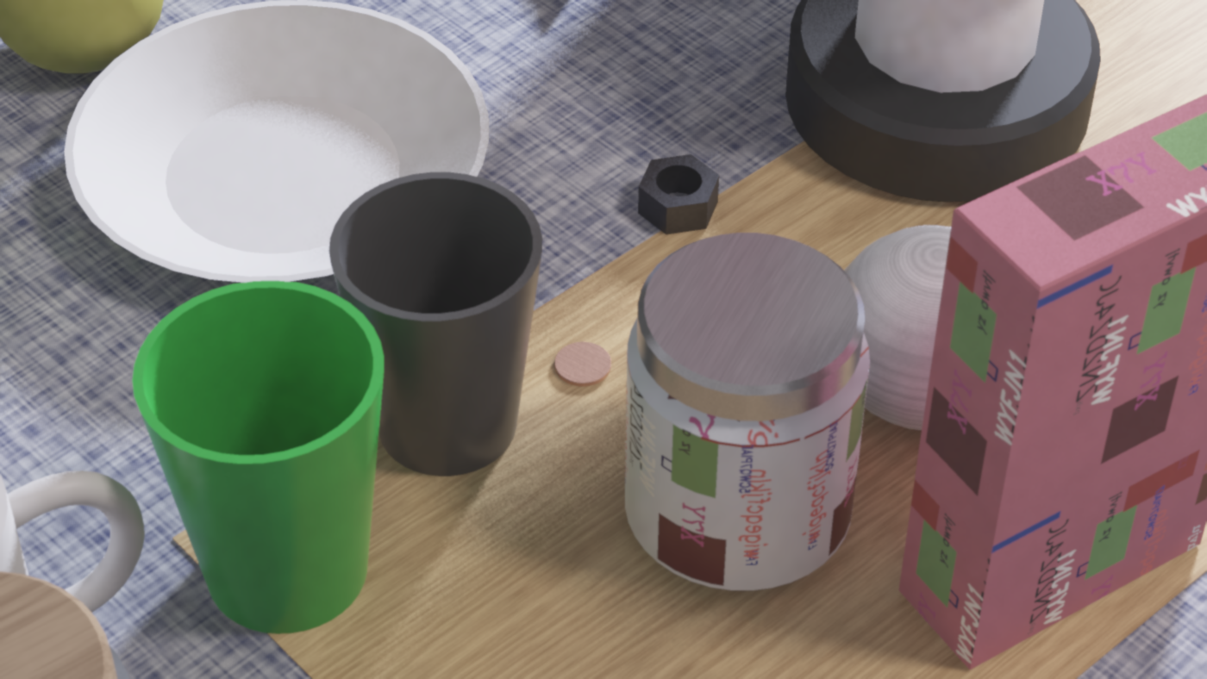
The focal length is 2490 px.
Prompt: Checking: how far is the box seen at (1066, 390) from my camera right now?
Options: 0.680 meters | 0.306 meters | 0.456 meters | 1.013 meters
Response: 0.680 meters

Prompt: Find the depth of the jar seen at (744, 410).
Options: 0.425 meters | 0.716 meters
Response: 0.716 meters

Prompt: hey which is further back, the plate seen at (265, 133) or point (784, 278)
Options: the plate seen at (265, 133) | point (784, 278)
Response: the plate seen at (265, 133)

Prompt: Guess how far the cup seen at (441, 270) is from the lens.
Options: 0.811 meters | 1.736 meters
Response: 0.811 meters

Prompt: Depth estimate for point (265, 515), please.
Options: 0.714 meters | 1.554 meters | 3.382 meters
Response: 0.714 meters

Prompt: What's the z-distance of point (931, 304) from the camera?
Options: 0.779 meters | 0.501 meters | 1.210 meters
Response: 0.779 meters

